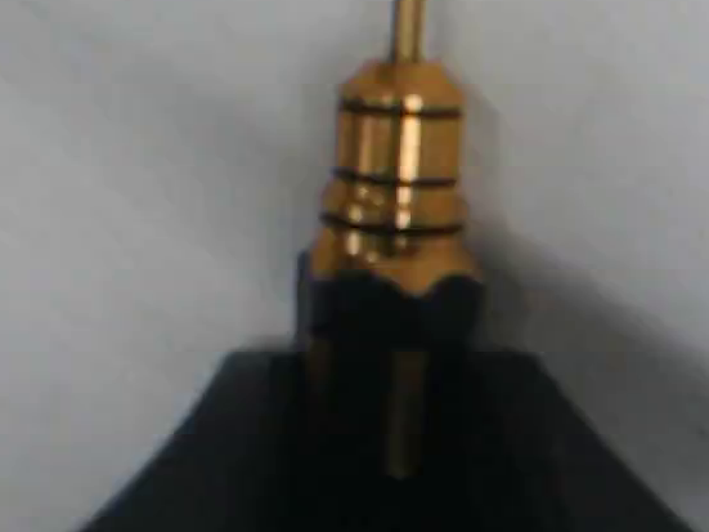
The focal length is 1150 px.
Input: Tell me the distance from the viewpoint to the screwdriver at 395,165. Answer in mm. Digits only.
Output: 101
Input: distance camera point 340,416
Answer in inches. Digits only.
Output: 4
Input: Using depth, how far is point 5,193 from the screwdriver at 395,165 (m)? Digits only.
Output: 0.04
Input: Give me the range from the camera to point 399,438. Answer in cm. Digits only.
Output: 10
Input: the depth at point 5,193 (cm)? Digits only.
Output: 12
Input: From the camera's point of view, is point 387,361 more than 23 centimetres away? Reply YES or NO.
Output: NO
